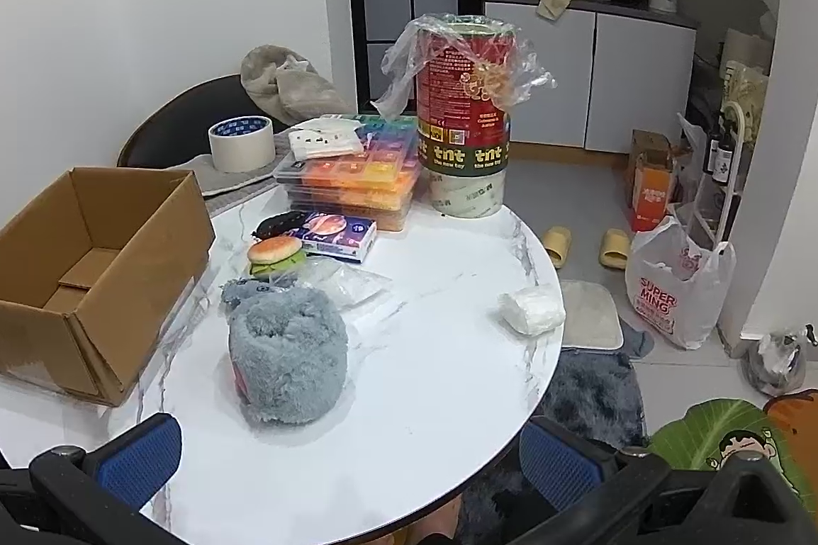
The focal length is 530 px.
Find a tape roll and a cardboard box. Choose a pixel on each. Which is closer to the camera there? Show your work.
Tape roll: pixel (242, 144), depth: about 63.8 cm
Cardboard box: pixel (84, 330), depth: about 31.8 cm
Depths: 31.8 < 63.8
Closer: cardboard box
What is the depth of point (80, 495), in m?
0.071
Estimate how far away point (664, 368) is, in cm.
126.3
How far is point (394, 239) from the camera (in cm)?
52.9
